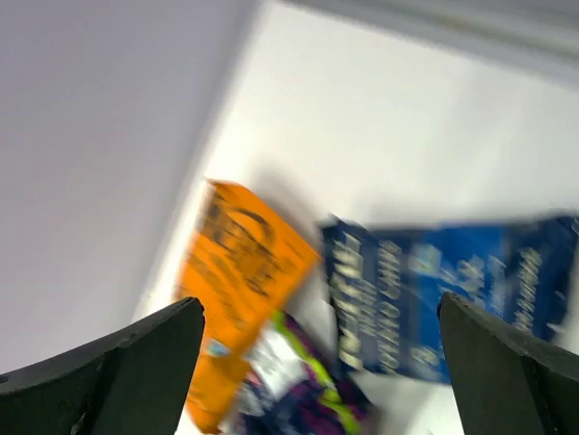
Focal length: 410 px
### Would the blue bag @ (389,276) be too far away for the gripper fingertips to reach if they can move at most 72 millimetres in a straight line?
Yes.

### Using the wrist camera's axes, express the position of the blue bag @ (389,276) relative to the orange bag @ (247,260) as left/right, up/down and forward/back distances. In millimeters, please.
134 to the right, then 10 down, then 109 back

